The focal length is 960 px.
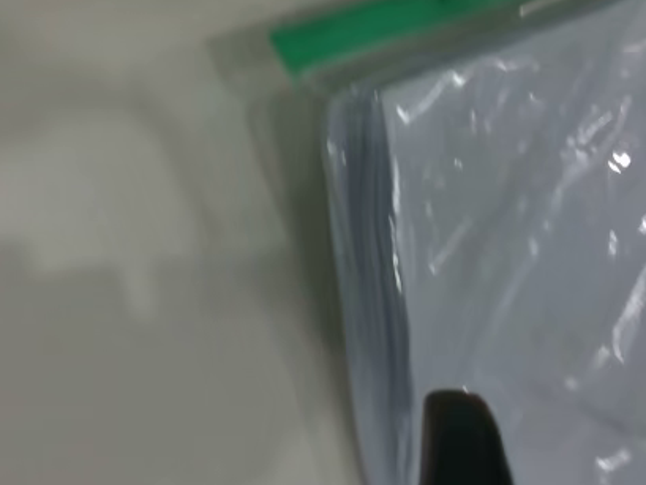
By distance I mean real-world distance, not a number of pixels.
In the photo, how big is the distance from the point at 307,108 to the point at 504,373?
0.312 feet

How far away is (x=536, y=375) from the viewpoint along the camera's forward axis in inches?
11.11

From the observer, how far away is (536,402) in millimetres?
283

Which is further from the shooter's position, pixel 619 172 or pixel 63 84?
pixel 619 172

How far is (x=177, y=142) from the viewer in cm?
23.9

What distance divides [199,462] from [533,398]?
100 mm

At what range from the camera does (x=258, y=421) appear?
252 mm

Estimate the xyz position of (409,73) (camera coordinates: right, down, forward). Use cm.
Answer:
(2.3, -4.5, 25.6)

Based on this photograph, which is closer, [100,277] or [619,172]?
[100,277]

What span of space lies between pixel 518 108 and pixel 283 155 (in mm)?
70

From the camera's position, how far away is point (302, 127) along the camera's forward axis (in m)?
0.254

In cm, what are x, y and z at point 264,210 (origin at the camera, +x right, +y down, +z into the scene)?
(-1.5, -0.8, 25.0)

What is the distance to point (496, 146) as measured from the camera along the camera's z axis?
27.2 centimetres

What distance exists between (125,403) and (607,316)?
0.146 metres

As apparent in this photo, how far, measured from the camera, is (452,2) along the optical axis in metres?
0.259

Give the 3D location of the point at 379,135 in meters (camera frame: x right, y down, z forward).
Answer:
(0.015, -0.028, 0.251)

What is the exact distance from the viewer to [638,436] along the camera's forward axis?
30.2 cm

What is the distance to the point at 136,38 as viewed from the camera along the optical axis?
0.767 feet

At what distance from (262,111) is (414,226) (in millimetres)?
51

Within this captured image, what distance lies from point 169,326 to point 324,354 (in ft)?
0.145
